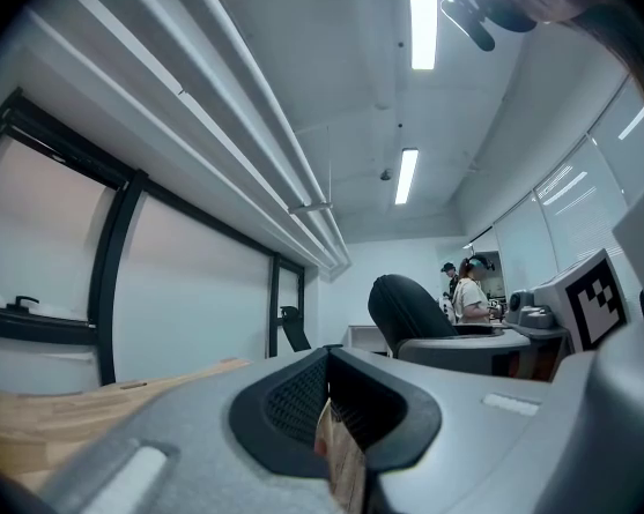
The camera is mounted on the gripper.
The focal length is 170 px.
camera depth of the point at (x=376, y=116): 1911 mm
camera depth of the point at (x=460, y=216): 3508 mm
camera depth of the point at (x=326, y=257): 3294 mm
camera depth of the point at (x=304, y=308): 2934 mm
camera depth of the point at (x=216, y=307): 1341 mm
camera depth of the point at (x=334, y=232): 2238 mm
